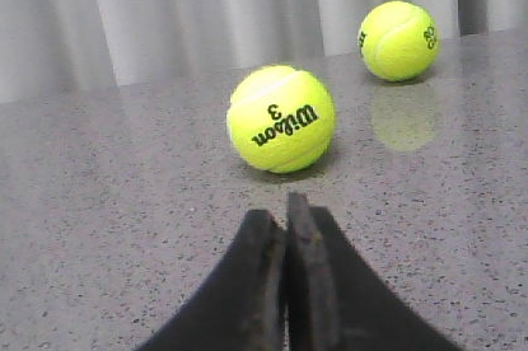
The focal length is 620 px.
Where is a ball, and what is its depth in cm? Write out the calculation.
Pixel: (280, 117)
Edge pixels: (268, 171), (292, 68)
Size in pixels = sqrt((292 - 268)^2 + (171 - 68)^2) = 106 px
Real size ≈ 6.5 cm
Depth = focal length * real size / size in pixels = 620 * 6.5 / 106 = 38.0 cm
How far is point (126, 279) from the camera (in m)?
0.311
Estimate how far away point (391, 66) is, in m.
0.521
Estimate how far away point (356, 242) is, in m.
0.308
